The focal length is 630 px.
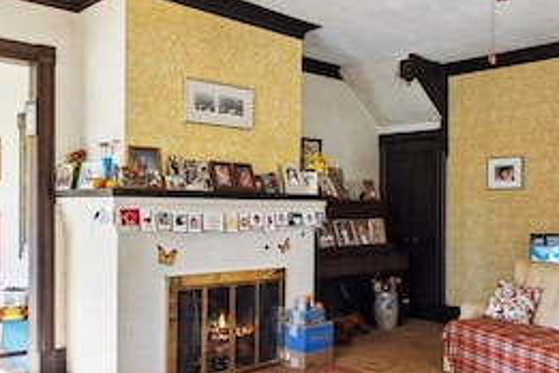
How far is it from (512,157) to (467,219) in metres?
0.75

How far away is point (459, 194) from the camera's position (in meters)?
6.24

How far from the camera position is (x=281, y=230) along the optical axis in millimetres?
4736

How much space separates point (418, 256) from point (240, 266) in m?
2.84

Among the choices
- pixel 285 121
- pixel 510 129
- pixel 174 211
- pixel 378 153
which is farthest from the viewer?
pixel 378 153

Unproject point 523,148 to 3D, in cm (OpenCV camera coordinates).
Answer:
(221, -33, 574)

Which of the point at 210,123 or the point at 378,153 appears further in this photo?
the point at 378,153

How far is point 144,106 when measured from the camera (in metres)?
4.07

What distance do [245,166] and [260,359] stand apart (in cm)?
145

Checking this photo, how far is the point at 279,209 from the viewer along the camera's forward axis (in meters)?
4.66

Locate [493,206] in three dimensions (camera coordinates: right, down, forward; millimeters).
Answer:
(2025, 203, 5960)

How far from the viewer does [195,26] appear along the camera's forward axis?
4.34 meters

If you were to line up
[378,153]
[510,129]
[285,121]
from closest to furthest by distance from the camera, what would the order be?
[285,121], [510,129], [378,153]

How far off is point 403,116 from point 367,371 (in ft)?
10.1

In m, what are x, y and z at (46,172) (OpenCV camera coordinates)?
(-1.59, -0.09, 4.26)

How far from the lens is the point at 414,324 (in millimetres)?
6371

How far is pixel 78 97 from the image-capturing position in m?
4.42

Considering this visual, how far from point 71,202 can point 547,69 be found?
4.16 meters

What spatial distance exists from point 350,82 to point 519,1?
2.37 metres

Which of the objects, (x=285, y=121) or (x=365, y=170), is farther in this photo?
(x=365, y=170)

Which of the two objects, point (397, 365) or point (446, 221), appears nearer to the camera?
point (397, 365)

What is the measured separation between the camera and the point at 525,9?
470cm

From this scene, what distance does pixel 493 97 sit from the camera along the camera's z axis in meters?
5.98
